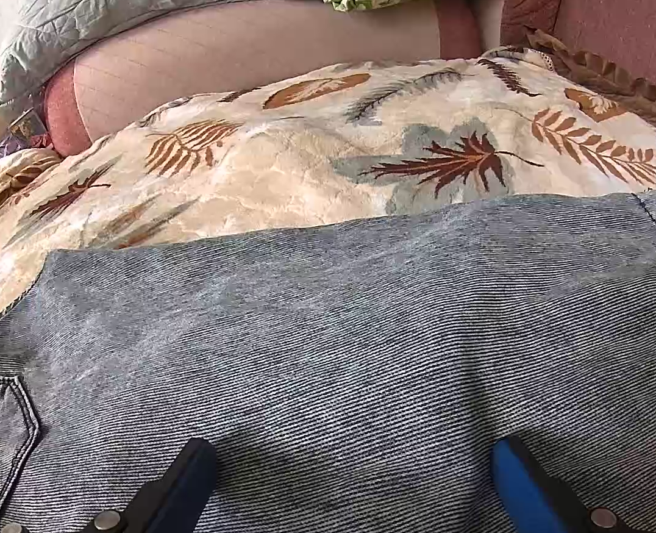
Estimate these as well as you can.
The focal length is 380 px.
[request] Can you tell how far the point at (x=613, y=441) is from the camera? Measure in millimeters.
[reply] 79mm.
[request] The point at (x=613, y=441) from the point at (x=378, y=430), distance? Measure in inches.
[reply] 2.9in.
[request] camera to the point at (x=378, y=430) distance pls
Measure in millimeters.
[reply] 96mm.
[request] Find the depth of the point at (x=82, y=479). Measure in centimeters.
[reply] 9.7cm.
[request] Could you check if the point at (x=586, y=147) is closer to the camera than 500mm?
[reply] Yes.
